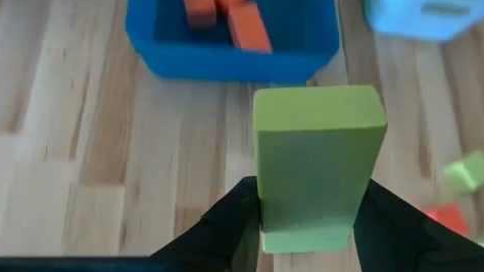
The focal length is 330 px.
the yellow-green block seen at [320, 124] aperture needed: 0.029 metres
